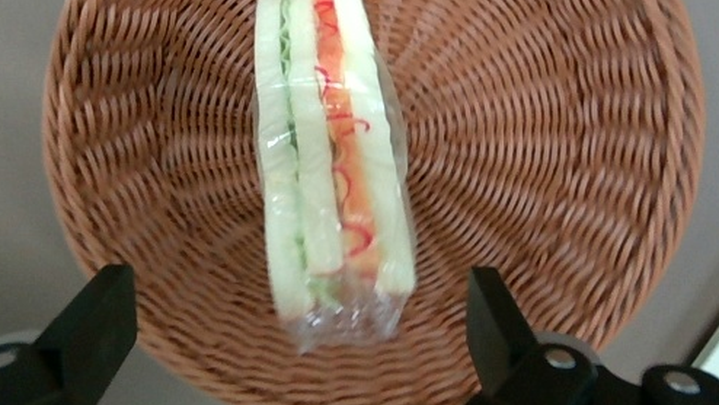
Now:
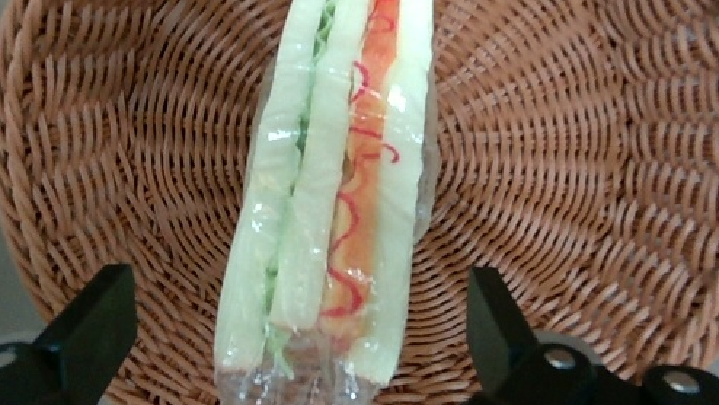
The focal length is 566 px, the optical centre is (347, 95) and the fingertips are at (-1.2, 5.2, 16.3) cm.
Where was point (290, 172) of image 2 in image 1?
[290, 164]
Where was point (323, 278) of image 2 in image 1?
[338, 231]
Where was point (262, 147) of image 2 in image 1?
[265, 154]
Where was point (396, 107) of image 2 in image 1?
[356, 89]
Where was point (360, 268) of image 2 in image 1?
[362, 213]
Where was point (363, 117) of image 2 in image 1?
[334, 106]
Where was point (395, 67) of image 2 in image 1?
[345, 60]
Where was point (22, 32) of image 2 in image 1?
[63, 85]
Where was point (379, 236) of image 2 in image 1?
[370, 187]
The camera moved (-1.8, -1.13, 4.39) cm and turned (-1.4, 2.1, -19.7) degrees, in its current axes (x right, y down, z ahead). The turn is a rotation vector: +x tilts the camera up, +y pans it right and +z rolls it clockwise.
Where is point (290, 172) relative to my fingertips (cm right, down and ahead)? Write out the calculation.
Match in image 1: (290, 164)
Lens distortion: small
Without the rotation = (290, 164) rotated by (1.4, -2.1, 19.7) degrees = (252, 124)
Parallax in y = 124 - 172 = -48 px
Pixels from centre = 124 - 95 = 29 px
Depth = (focal length * move down - pixels from centre * move ahead) / parallax = (566 * (-1.13) - 29 * 4.39) / (-48) = (-639.58 - 127.31) / (-48) = -766.89 / (-48) = 16.0 cm
Right of the camera = (x - centre x) * depth / focal length = (290 - 347) * 16.0 / 566 = -1.6 cm
Down from the camera = (y - centre y) * depth / focal length = (172 - 95) * 16.0 / 566 = 2.2 cm
From the fingertips = (right, down, depth) - fingertips = (-1.6, 2.2, 16.0) - (-1.2, 5.2, 16.3) = (-0.4, -3.0, -0.3) cm
Between the fingers? no
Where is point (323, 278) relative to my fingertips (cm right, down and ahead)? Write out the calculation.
Match in image 1: (338, 231)
Lens distortion: small
Without the rotation = (338, 231) rotated by (1.4, -2.1, 19.7) degrees = (275, 203)
Parallax in y = 203 - 278 = -75 px
Pixels from centre = 203 - 95 = 108 px
Depth = (focal length * move down - pixels from centre * move ahead) / parallax = (566 * (-1.13) - 108 * 4.39) / (-75) = (-639.58 - 474.12) / (-75) = -1113.7 / (-75) = 14.8 cm
Right of the camera = (x - centre x) * depth / focal length = (323 - 347) * 14.8 / 566 = -0.6 cm
Down from the camera = (y - centre y) * depth / focal length = (278 - 95) * 14.8 / 566 = 4.8 cm
From the fingertips = (right, down, depth) - fingertips = (-0.6, 4.8, 14.8) - (-1.2, 5.2, 16.3) = (0.6, -0.4, -1.5) cm
Between the fingers? yes
